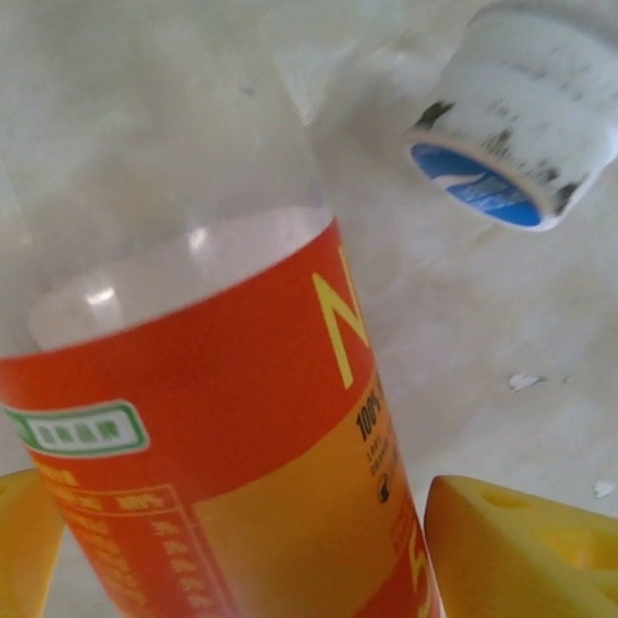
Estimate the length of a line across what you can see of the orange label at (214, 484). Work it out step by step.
Physical size ≈ 4.7 cm
Endpoints: (76, 538), (389, 418)
Size in pixels = √((389 - 76)² + (538 - 418)²) = 335 px
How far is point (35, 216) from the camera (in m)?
0.100
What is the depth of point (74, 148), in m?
0.100
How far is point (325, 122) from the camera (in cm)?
10.8
